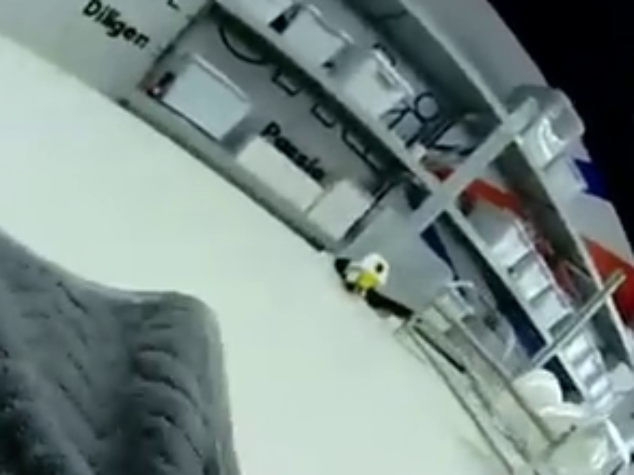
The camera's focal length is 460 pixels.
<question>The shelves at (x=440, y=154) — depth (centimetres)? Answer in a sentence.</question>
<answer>The camera is separated from the shelves at (x=440, y=154) by 286.1cm.</answer>
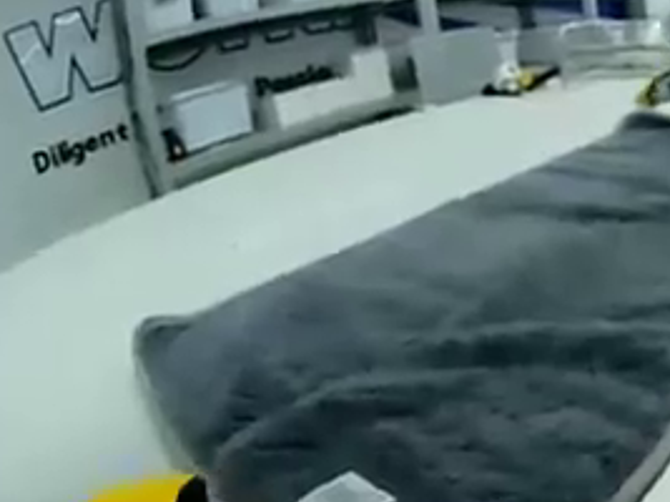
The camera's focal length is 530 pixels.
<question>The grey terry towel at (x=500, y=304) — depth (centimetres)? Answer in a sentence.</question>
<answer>The camera is separated from the grey terry towel at (x=500, y=304) by 31.1cm.</answer>
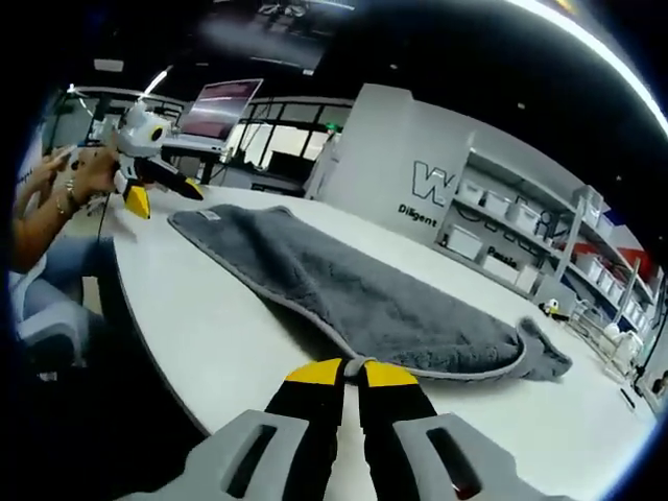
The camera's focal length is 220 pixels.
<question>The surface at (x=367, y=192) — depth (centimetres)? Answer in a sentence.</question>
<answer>The camera is separated from the surface at (x=367, y=192) by 282.6cm.</answer>
